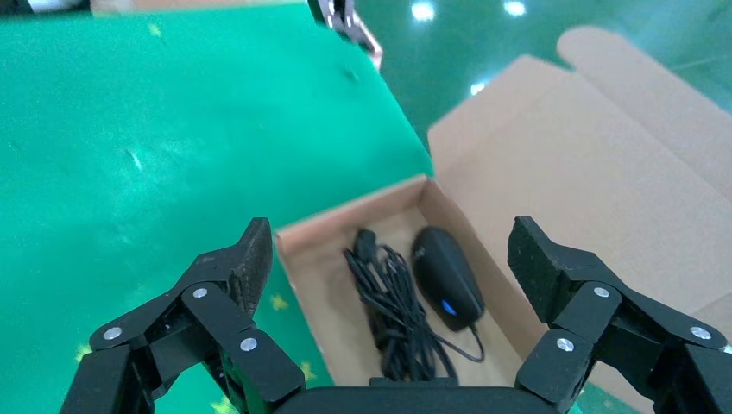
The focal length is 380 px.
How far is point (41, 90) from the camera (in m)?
0.442
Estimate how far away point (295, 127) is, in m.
0.473
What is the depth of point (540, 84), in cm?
34.9
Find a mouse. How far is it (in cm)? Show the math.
Location: (447, 279)
Opposite edges: (421, 231), (469, 326)
Apparent span = sqrt((469 - 421)^2 + (326 - 231)^2) = 106 px
True span: about 10.2 cm
Distance = focal length * true span / apparent span = 380 * 10.2 / 106 = 36.6 cm
